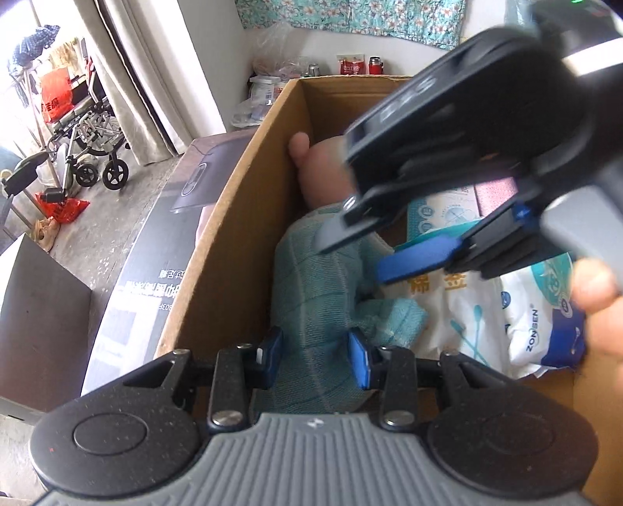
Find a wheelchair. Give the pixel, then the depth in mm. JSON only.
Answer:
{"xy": [90, 143], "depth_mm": 1095}

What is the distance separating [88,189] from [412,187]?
2047 mm

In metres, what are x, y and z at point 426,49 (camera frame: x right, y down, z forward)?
(0.633, -1.229, 1.229)

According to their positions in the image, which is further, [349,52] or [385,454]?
[349,52]

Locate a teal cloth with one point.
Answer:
(322, 295)

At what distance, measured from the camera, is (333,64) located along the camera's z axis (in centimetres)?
143.1

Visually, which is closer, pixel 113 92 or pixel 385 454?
pixel 385 454

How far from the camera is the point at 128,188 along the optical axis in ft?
4.21

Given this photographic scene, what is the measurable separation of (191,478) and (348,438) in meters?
0.03

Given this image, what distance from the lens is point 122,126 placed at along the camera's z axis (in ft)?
3.69

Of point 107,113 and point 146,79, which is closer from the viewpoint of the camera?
point 146,79

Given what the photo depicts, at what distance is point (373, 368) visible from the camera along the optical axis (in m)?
0.10

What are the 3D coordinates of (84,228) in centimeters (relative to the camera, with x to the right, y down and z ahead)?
(-124.6, -19.9, 120.3)

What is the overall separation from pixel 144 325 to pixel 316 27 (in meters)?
1.66

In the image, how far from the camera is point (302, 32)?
4.080ft

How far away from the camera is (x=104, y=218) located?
119.9 centimetres

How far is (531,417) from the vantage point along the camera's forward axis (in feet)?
0.16

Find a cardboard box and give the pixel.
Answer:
(218, 233)

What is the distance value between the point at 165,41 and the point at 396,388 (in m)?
1.44

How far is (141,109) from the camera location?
3.456 ft
